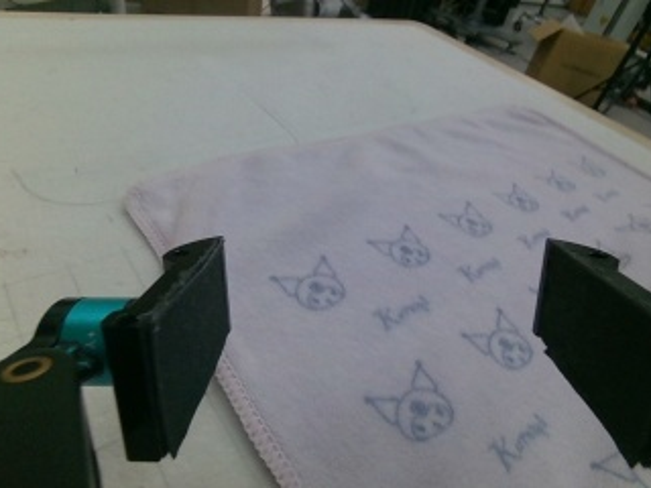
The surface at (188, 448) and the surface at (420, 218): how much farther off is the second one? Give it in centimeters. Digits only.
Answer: 11.0
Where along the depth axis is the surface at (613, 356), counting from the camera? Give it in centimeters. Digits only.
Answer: 7.3
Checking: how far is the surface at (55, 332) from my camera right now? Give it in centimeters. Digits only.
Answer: 7.3
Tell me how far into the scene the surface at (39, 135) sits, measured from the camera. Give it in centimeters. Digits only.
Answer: 22.2
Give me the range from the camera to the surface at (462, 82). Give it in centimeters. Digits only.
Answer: 42.6
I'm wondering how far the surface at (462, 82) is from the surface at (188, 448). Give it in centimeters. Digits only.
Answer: 40.8
